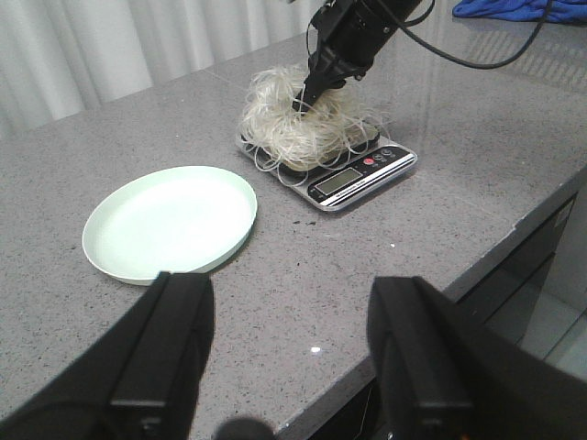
Of the pair the spot at (327,369) and the spot at (199,162), the one farther out is the spot at (199,162).
As the crow flies, the spot at (79,389) to the spot at (328,214) is 425 millimetres.
The depth of the spot at (449,364) is 85 millimetres.
Looking at the spot at (523,227) and the spot at (79,389), what sits nearer the lens is the spot at (79,389).
distance from the spot at (523,227) to the spot at (199,162) is roughly 392 millimetres
